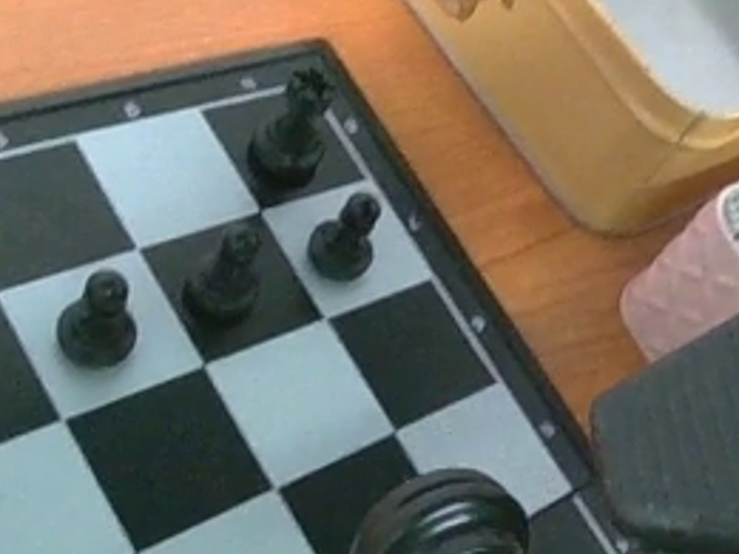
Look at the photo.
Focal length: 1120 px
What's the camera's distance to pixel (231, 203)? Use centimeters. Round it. That's 27 cm.
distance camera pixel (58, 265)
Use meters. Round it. It's about 0.25 m away.
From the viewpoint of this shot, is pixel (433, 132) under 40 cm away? yes
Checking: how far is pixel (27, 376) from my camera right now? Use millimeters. 235 mm or so.
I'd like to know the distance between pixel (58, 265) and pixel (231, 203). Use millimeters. approx 43 mm
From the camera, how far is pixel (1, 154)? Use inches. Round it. Roughly 10 in from the viewpoint.
